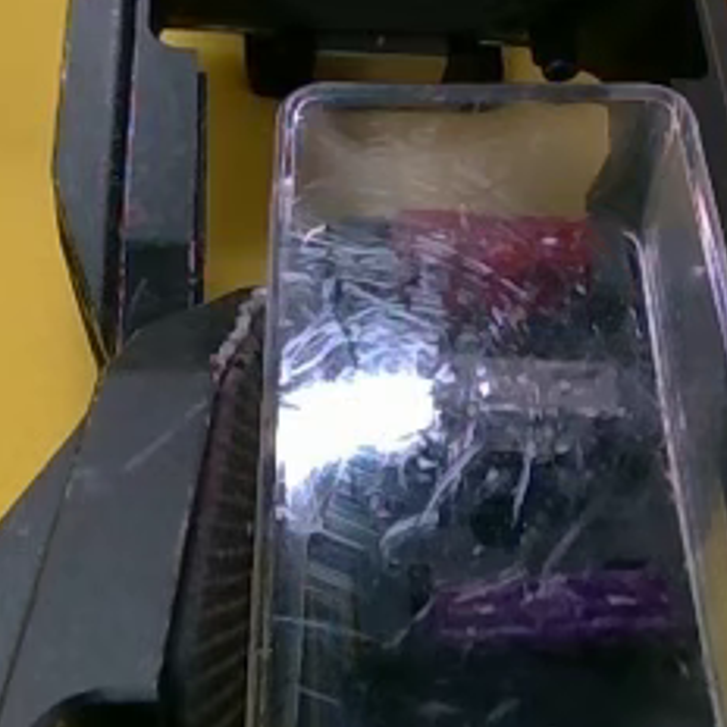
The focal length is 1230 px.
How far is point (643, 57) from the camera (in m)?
0.152
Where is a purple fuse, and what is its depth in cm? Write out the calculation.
Location: (606, 606)
Edge pixels: (424, 621), (671, 602)
Apparent span = sqrt((671 - 424)^2 + (621 - 602)^2) = 248 px
Physical span: about 1.7 cm
Depth = focal length * physical span / apparent span = 1230 * 1.7 / 248 = 8.4 cm
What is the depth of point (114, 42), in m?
0.130
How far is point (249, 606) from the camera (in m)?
0.081
